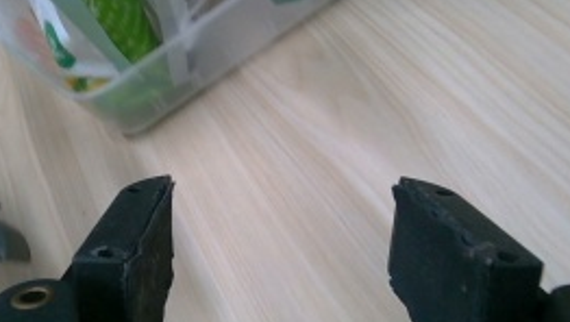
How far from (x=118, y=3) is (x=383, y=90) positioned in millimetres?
140

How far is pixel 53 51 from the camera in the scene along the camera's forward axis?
224 mm

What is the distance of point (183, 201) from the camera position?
244 millimetres

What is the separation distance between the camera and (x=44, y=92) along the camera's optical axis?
1.033 feet

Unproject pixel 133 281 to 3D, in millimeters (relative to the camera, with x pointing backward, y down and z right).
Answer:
(-69, 18, -23)

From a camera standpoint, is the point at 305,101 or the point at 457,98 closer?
the point at 457,98

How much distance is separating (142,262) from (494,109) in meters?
0.201

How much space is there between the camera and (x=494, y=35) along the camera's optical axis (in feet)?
0.824

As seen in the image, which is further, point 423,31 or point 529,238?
point 423,31

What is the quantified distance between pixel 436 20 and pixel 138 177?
0.183 meters

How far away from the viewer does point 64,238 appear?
25.0cm

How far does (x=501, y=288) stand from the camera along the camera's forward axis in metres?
0.072

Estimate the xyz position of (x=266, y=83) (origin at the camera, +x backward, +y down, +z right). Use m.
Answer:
(-0.271, -0.044, -0.011)

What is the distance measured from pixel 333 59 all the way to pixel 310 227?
10.0 centimetres

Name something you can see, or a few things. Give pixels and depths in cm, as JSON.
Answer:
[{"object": "bin", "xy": [212, 35], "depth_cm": 24.4}]

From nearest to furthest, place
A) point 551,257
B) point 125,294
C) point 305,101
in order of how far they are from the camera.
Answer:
point 125,294, point 551,257, point 305,101

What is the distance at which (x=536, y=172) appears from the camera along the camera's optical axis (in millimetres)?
210

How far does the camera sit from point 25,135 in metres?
0.298
